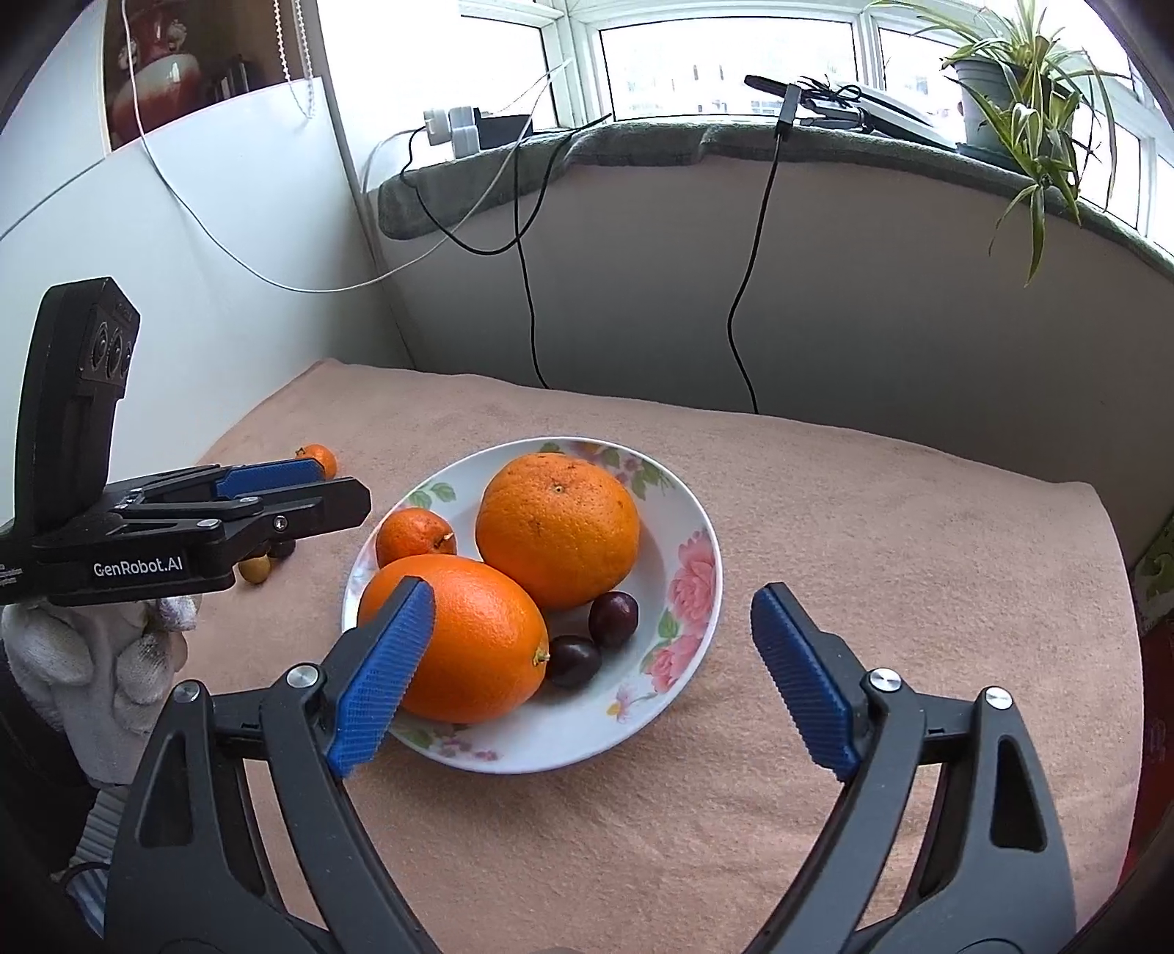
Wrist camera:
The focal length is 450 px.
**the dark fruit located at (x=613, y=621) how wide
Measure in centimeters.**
I'd put it at 2.0 centimeters.

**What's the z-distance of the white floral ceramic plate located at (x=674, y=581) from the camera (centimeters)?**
The camera is 19.0 centimeters from the white floral ceramic plate located at (x=674, y=581).

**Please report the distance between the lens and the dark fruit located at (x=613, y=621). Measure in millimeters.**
Depth: 177 millimeters.

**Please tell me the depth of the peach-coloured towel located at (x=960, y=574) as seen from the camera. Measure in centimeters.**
That's 17.4 centimeters.

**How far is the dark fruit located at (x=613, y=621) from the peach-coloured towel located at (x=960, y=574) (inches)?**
It comes to 7.3 inches.

